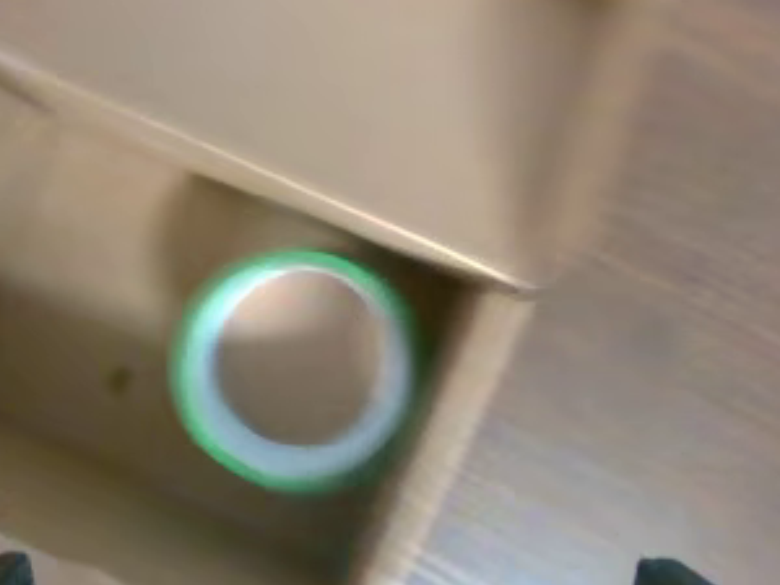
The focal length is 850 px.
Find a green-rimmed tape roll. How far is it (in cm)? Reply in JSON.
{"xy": [305, 469], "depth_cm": 33.7}
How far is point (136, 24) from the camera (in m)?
0.27
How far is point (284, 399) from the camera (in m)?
0.36
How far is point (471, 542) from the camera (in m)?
0.37
